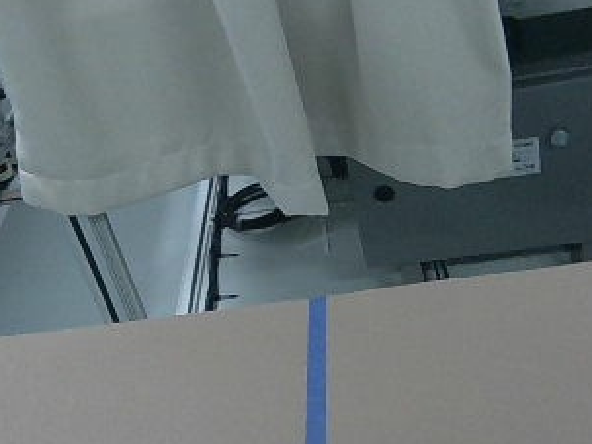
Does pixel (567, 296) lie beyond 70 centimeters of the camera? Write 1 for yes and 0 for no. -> 0
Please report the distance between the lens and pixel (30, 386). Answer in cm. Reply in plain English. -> 49.7 centimeters or so.
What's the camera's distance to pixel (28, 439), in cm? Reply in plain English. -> Close to 46.5 centimeters.
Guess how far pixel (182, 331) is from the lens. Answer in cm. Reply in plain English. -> Roughly 50.4 centimeters.
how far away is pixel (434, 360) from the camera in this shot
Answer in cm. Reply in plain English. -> Estimated at 44.1 centimeters.
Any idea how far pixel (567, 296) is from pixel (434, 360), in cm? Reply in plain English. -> approx 7.6 centimeters
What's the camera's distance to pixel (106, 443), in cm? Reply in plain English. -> 45.1 centimeters from the camera.
